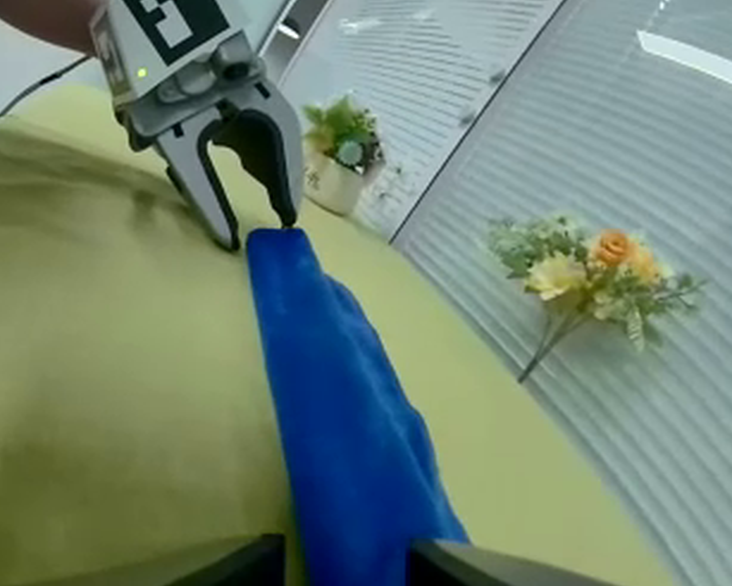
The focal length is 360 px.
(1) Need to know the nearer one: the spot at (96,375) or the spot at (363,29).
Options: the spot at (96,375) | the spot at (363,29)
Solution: the spot at (96,375)
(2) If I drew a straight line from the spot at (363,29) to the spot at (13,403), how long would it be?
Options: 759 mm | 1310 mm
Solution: 1310 mm
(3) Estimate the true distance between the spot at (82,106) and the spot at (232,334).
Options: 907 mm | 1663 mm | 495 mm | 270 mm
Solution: 495 mm
